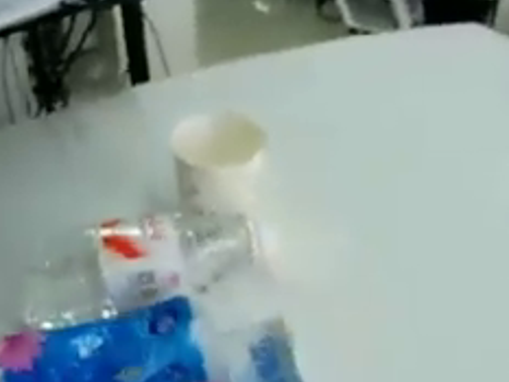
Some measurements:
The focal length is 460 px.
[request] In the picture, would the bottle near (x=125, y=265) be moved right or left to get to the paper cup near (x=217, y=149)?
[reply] right
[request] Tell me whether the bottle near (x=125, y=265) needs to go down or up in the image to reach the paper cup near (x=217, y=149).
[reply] up
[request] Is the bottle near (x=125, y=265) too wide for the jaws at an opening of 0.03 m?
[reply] yes
